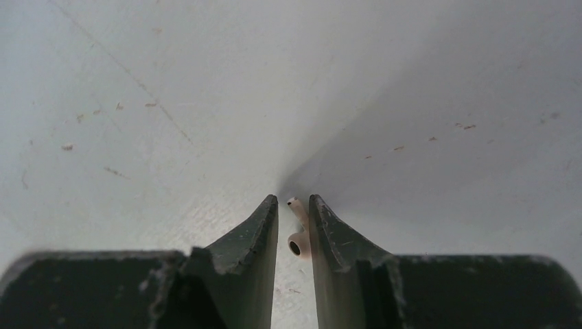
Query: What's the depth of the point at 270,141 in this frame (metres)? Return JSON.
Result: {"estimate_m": 0.147}
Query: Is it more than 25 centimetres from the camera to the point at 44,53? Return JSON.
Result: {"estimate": false}
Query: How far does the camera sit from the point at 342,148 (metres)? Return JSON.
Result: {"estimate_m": 0.142}
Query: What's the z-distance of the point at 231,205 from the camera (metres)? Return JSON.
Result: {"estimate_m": 0.159}
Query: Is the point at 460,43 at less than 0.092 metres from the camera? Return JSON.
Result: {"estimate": false}
